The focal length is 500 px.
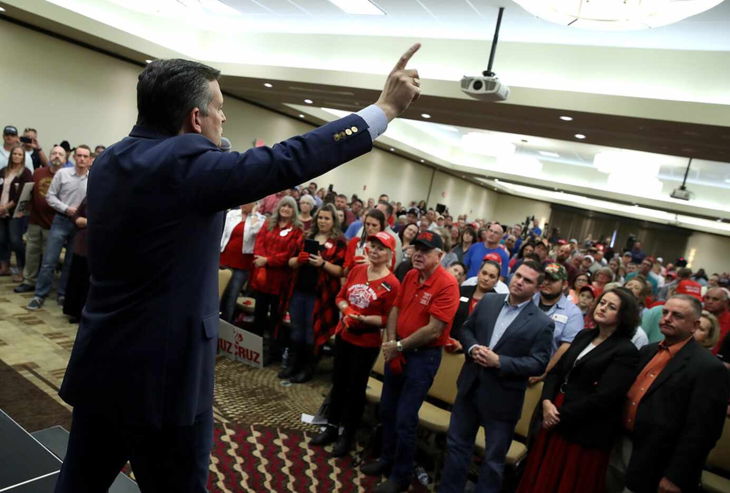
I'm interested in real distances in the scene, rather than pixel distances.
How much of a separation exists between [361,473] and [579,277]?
3.64 meters

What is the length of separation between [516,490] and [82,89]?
985 centimetres

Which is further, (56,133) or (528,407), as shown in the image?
(56,133)

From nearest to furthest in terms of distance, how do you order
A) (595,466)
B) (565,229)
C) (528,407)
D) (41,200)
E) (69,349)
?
1. (595,466)
2. (528,407)
3. (69,349)
4. (41,200)
5. (565,229)

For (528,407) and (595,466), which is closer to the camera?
(595,466)

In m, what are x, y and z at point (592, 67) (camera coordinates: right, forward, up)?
(2.98, 6.55, 2.34)

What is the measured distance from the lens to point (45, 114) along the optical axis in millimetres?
8906

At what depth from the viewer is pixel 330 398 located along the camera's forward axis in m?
3.64

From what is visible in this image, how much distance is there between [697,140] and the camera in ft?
22.5

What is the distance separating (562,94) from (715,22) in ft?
5.73

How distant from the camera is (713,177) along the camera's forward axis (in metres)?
13.8

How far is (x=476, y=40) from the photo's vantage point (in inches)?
288

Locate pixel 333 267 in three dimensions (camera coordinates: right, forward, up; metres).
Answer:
(-0.29, 4.54, -0.19)

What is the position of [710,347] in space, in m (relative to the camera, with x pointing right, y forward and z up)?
(2.78, 4.01, -0.81)

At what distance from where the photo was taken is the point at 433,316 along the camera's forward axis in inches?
122

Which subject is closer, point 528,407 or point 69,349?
point 528,407

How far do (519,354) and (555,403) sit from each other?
44 centimetres

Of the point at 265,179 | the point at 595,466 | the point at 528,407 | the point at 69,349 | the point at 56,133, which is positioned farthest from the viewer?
the point at 56,133

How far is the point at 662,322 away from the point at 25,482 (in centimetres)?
332

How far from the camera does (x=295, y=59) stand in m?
8.94

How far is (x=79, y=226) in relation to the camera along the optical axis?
4.85m

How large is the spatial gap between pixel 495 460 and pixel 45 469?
2.28 metres

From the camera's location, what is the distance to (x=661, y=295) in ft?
30.2
